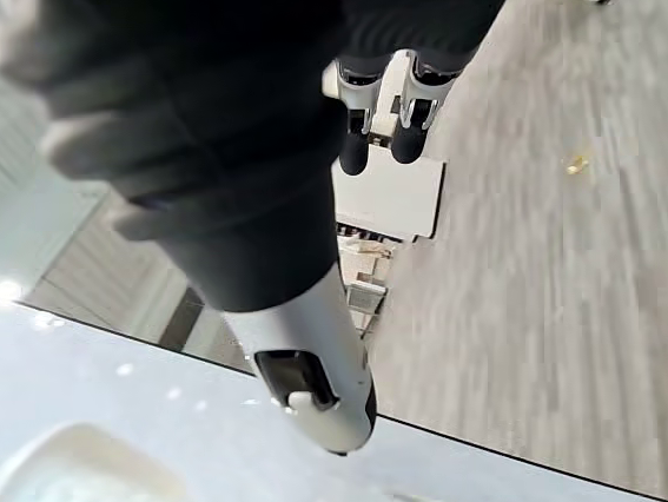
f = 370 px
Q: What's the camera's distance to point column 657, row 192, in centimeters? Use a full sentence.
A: The distance from the camera to point column 657, row 192 is 105.4 cm.
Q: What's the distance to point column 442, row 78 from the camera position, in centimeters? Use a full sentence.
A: Point column 442, row 78 appears at a camera distance of 15.1 cm.
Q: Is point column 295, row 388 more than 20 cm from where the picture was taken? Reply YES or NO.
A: NO
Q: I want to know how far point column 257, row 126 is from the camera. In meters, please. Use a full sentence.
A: Point column 257, row 126 appears at a camera distance of 0.053 m.
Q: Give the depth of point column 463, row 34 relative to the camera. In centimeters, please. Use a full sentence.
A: The distance from the camera to point column 463, row 34 is 9.1 cm.
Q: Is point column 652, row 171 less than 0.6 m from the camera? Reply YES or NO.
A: NO
